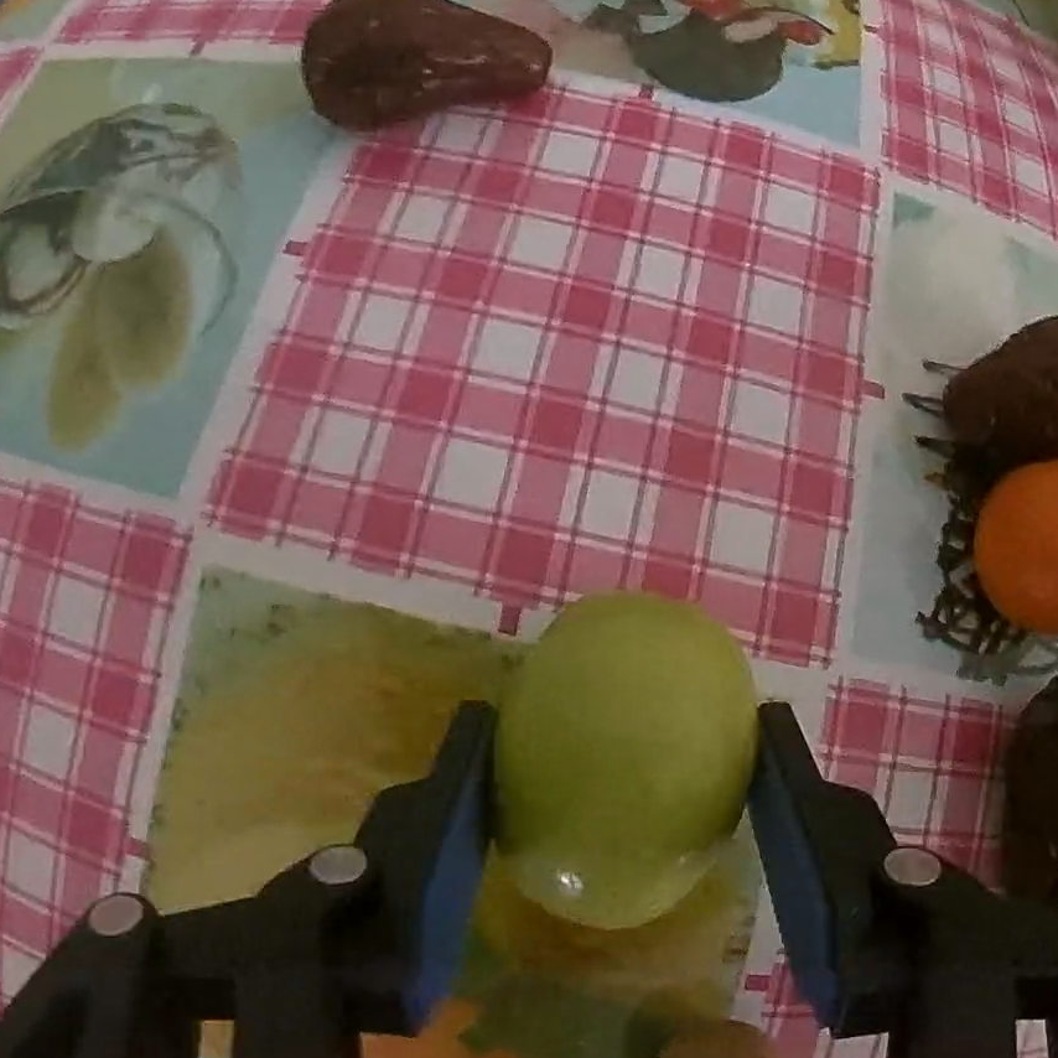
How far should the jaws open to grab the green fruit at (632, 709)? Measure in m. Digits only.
0.036
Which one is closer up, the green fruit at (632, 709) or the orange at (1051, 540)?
green fruit
